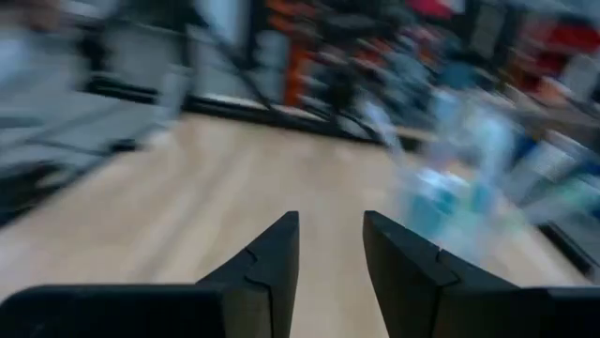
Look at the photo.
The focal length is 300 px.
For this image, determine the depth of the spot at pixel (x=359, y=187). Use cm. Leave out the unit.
54.4
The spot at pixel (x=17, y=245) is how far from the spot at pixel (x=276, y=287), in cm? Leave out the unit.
40.2
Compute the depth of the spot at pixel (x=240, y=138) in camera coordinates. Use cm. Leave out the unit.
65.9
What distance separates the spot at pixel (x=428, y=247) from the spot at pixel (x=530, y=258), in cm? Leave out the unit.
47.7
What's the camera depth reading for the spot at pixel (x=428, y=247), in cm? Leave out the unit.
7.5
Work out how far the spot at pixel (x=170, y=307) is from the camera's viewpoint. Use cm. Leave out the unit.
3.5
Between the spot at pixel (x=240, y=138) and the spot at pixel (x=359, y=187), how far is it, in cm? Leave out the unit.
28.2
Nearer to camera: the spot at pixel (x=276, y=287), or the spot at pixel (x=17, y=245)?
spot at pixel (x=276, y=287)
